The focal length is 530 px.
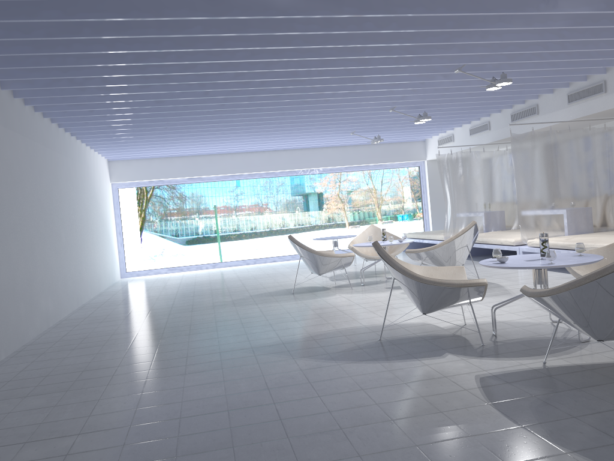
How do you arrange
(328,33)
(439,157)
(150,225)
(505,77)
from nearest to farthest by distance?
(328,33)
(505,77)
(439,157)
(150,225)

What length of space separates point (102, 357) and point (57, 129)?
402 centimetres

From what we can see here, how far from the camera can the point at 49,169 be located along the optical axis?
21.4ft

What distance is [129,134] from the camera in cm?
835

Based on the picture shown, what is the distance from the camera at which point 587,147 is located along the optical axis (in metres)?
7.46

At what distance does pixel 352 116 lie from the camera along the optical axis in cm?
833

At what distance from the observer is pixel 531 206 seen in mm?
7317

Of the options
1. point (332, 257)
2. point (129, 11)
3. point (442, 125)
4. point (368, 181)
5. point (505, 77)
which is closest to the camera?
point (129, 11)

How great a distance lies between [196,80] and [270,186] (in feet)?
26.2

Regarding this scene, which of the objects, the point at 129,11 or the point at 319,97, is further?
the point at 319,97

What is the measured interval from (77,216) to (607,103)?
742 cm

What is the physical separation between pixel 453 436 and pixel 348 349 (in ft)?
5.35

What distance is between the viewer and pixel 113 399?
3.20 metres

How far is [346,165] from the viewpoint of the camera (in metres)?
12.0

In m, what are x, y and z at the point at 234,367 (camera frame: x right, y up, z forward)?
(-0.50, -0.94, 3.67)

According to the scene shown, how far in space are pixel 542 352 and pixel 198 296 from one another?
5016 millimetres

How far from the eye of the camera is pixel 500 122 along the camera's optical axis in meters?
9.25

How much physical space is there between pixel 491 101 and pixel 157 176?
672cm

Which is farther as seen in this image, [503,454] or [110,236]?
[110,236]

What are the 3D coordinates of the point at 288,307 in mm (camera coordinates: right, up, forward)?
(-202, -846, 5885)

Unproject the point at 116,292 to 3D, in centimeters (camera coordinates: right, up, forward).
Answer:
(-313, -102, 870)

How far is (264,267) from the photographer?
10823 mm

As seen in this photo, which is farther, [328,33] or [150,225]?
[150,225]
